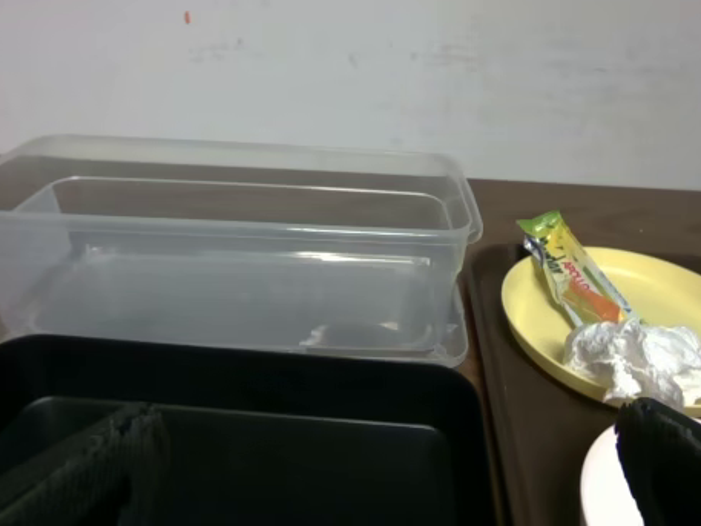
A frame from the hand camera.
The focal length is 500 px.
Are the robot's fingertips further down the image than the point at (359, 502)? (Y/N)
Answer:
N.
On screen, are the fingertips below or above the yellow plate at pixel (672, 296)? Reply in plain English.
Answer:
In the picture, the fingertips are below the yellow plate at pixel (672, 296).
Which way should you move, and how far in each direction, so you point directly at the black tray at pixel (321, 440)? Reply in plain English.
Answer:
Move 3.8 cm left and 14.7 cm down.
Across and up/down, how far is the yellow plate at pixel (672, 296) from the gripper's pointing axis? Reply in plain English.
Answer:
It's 22.9 cm right and 13.7 cm down.
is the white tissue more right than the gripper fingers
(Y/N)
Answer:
Y
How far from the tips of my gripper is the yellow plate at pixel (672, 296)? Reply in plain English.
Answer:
Roughly 38.2 cm.
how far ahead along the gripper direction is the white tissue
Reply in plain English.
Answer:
Approx. 15.5 cm.
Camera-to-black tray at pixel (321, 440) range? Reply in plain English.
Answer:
I'd estimate 28.0 cm.
